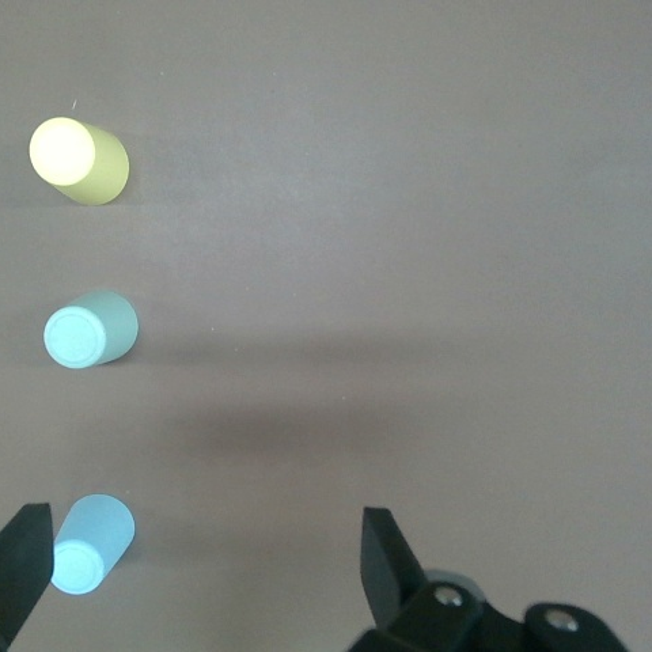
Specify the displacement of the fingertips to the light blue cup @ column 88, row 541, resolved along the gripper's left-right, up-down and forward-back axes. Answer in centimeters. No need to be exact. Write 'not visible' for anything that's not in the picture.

left: 14, then down: 18, then forward: 32

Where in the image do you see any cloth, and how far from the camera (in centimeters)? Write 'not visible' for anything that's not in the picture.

not visible

